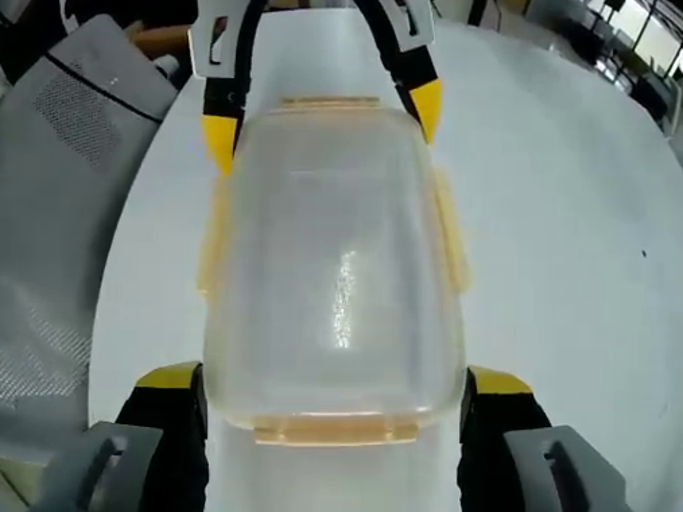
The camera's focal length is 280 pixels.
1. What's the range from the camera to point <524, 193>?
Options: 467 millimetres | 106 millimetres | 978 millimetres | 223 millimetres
223 millimetres
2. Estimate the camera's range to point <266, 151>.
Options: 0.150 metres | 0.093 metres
0.150 metres
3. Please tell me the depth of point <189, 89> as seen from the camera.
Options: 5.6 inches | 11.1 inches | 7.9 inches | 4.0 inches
11.1 inches
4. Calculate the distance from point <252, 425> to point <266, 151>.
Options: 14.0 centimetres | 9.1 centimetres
14.0 centimetres
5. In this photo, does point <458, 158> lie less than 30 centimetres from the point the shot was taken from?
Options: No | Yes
Yes
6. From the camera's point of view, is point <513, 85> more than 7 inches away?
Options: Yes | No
Yes
